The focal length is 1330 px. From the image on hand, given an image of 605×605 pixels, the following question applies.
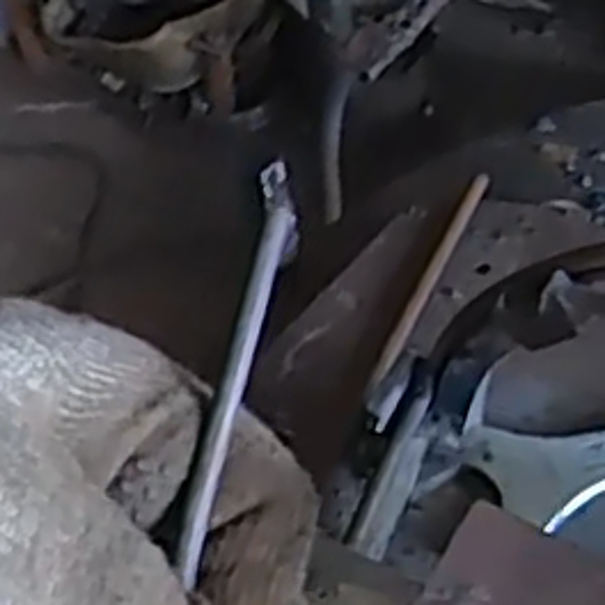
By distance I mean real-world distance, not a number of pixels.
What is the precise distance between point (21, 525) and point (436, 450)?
0.491 feet

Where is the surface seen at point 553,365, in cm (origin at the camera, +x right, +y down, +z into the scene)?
(7.4, 1.9, 38.6)

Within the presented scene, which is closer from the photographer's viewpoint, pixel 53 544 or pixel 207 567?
pixel 53 544

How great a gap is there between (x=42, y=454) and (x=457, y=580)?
74mm

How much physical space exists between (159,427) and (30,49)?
164.9cm

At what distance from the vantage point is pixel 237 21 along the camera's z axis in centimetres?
163.9

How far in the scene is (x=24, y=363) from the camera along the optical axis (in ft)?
0.804

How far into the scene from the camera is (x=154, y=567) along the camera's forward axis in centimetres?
23.4

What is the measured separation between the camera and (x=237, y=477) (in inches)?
10.13

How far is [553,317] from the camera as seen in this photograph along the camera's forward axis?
0.931 ft

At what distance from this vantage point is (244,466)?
25.9 cm

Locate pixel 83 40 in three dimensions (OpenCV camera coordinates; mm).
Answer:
(-264, -319, 1643)

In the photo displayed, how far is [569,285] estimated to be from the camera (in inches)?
11.07

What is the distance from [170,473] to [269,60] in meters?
1.436

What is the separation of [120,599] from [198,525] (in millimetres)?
30

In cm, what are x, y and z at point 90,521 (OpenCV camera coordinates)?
(-3.5, 3.7, 22.9)

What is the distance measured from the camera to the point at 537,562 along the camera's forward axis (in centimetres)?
22.4

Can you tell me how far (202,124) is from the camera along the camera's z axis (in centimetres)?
173.6

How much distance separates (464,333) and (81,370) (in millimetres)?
102
